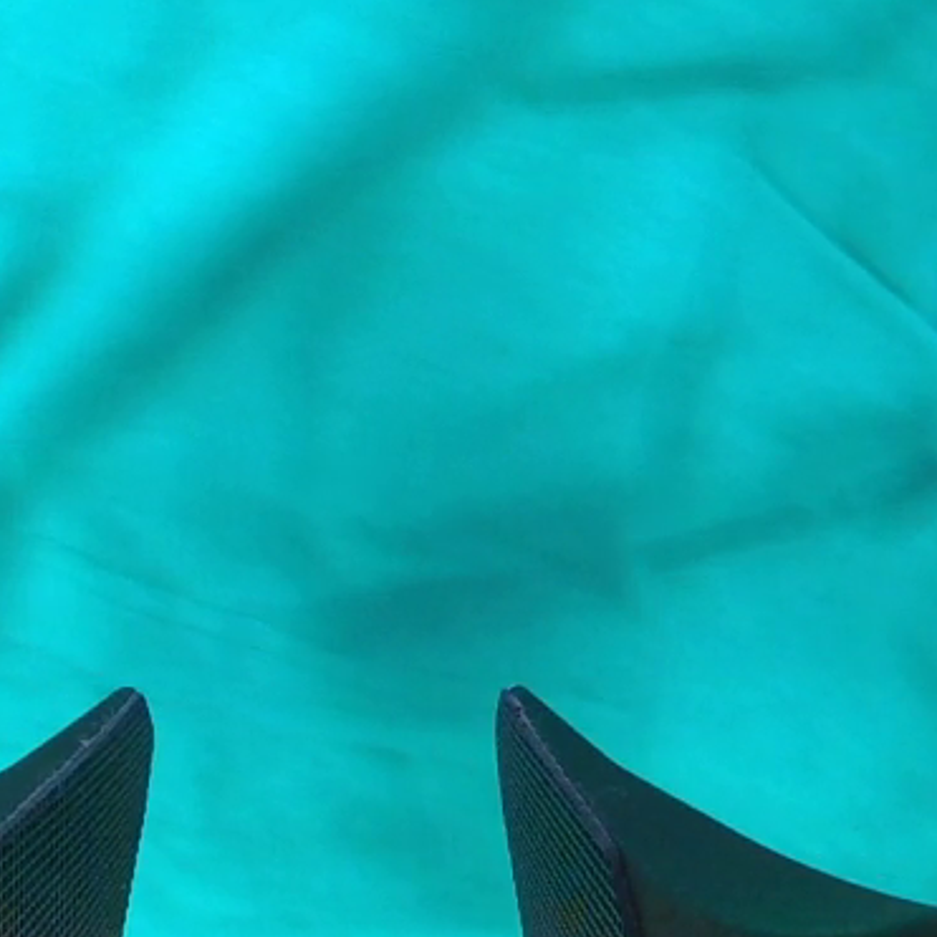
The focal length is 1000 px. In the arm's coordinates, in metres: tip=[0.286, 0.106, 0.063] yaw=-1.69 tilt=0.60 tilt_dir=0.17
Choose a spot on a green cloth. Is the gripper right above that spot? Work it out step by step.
Green cloth: at (319, 359)
Spot straight below the gripper: (367, 621)
Error right in the picture ≈ -0.007 m
Error up in the picture ≈ 0.050 m
Picture right, in the arm's axes = (cos(yaw), sin(yaw)) = (cos(-1.69), sin(-1.69)) = (-0.119, -0.993)
Picture up, in the arm's axes = (-sin(yaw), cos(yaw)) = (0.993, -0.119)
Move = error right × picture right + error up × picture up = -0.007 × (-0.119, -0.993) + 0.050 × (0.993, -0.119) = (0.050, 0.001) m
Target = tip + move = (0.286, 0.106) + (0.050, 0.001) = (0.336, 0.107) m
Length of the move = √(0.050² + 0.001²) = 0.050 m
Lined up (within 0.02 m)? 0.050 ≥ 0.02, so no
